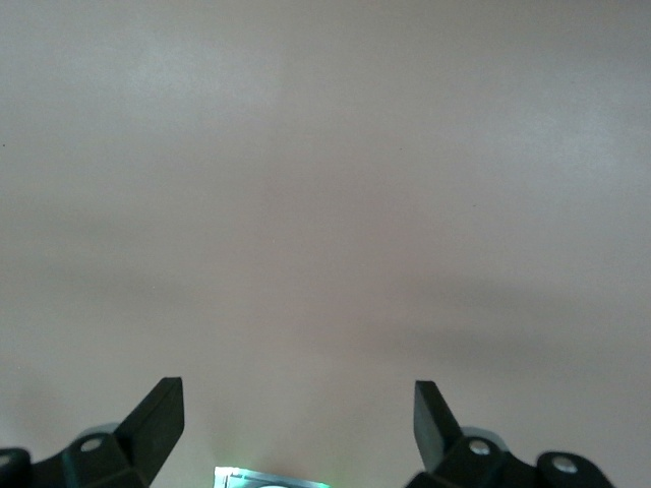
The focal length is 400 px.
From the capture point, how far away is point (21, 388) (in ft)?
2.094

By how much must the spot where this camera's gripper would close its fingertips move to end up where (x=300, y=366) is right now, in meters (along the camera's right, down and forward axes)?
(-0.032, 0.127, 0.444)

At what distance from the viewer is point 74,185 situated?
1.853 feet

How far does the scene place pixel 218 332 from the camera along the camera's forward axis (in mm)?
603

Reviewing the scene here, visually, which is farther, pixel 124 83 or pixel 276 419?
pixel 276 419

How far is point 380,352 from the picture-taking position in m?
0.597

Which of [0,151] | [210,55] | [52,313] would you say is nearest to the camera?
[210,55]

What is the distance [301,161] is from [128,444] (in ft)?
1.529

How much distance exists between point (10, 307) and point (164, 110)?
1.305 ft

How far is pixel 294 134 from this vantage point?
0.538 m

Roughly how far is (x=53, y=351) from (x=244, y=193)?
1.335ft

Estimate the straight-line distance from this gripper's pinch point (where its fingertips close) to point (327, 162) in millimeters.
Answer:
418

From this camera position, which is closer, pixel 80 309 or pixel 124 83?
pixel 124 83

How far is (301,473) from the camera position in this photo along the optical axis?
0.648 meters

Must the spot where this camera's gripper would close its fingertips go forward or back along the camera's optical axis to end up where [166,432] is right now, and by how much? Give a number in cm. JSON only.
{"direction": "back", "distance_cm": 2.9}

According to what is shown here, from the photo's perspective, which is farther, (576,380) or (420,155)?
(576,380)

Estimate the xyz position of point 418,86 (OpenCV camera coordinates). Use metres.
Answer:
(0.119, -0.210, 0.518)

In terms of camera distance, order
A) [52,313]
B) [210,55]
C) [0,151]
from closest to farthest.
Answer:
[210,55] → [0,151] → [52,313]

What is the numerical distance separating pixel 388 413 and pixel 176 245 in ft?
1.361

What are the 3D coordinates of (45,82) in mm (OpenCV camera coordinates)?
(-389, -224, 537)

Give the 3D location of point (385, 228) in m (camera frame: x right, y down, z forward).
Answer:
(0.081, -0.025, 0.558)

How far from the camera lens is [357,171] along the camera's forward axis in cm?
54.4

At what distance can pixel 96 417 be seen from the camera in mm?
645

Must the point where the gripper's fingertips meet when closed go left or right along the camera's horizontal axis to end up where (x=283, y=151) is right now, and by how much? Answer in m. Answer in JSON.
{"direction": "left", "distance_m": 0.051}

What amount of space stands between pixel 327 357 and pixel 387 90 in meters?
0.394

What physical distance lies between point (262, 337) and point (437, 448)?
50.7cm

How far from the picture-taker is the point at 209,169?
0.553 m
